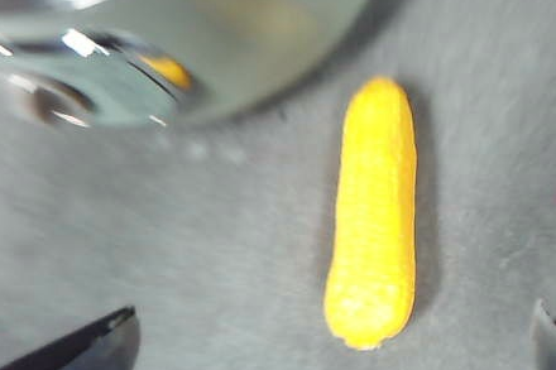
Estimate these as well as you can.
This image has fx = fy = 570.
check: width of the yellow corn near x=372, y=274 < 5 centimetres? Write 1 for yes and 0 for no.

1

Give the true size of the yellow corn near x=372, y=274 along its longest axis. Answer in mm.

It comes to about 135 millimetres.

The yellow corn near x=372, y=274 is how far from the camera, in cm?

It's about 26 centimetres away.

